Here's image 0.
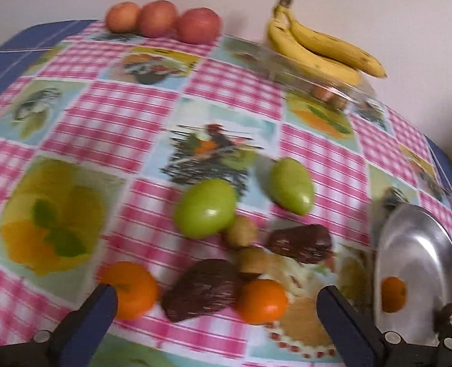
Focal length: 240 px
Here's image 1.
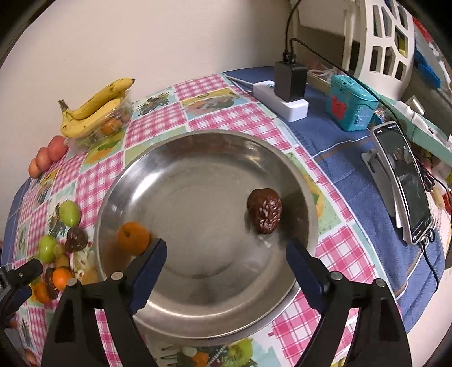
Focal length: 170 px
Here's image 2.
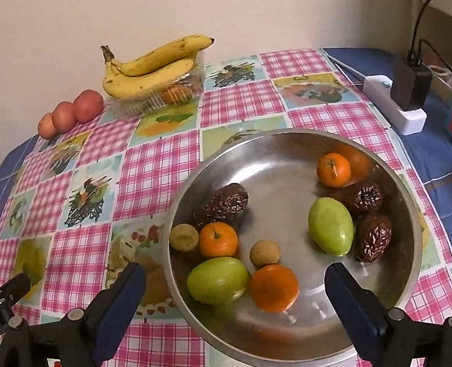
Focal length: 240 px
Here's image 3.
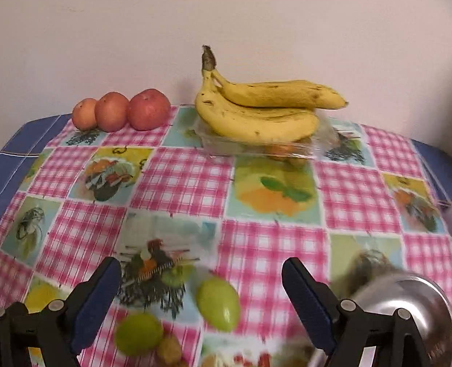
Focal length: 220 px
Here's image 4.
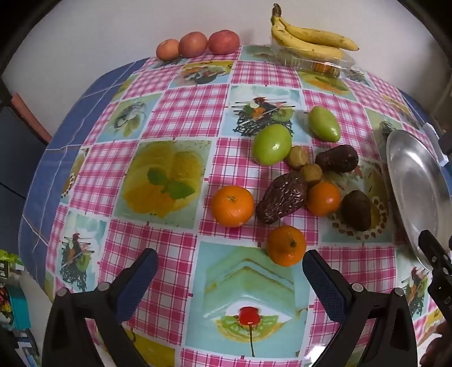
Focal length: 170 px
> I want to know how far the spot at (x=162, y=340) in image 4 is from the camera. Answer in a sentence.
The depth of the spot at (x=162, y=340) in image 4 is 127 mm.
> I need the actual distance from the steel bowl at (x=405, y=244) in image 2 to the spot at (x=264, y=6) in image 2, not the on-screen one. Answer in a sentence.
The steel bowl at (x=405, y=244) in image 2 and the spot at (x=264, y=6) in image 2 sit about 488 mm from each other.
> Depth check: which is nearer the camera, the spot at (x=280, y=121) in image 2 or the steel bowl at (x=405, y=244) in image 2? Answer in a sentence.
The nearer to the camera, of the spot at (x=280, y=121) in image 2 and the steel bowl at (x=405, y=244) in image 2, is the steel bowl at (x=405, y=244) in image 2.
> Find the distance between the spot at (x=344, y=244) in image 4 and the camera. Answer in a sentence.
The camera is separated from the spot at (x=344, y=244) in image 4 by 153 mm.
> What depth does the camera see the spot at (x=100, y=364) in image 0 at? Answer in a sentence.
The spot at (x=100, y=364) in image 0 is at a depth of 113 mm.
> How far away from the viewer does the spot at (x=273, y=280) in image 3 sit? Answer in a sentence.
The depth of the spot at (x=273, y=280) in image 3 is 212 mm.
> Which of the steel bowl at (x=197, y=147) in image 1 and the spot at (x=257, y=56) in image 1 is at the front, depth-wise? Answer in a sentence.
The nearer to the camera, of the steel bowl at (x=197, y=147) in image 1 and the spot at (x=257, y=56) in image 1, is the steel bowl at (x=197, y=147) in image 1.
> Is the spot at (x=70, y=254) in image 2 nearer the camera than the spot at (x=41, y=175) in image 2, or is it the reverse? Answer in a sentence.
The spot at (x=70, y=254) in image 2 and the spot at (x=41, y=175) in image 2 differ in depth, and the closer of them is the spot at (x=70, y=254) in image 2.
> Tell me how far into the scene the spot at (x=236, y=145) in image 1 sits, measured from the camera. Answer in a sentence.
Along the camera's viewing axis, the spot at (x=236, y=145) in image 1 is 208 mm out.
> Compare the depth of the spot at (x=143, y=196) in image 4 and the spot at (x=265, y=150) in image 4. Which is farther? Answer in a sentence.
Seen from the camera, of the spot at (x=143, y=196) in image 4 and the spot at (x=265, y=150) in image 4 the further one is the spot at (x=143, y=196) in image 4.
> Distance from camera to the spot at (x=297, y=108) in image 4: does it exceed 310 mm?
No.
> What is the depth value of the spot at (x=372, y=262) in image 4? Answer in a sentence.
The depth of the spot at (x=372, y=262) in image 4 is 139 mm.
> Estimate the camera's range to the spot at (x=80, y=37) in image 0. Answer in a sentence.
From where the picture was taken, the spot at (x=80, y=37) in image 0 is about 342 mm away.
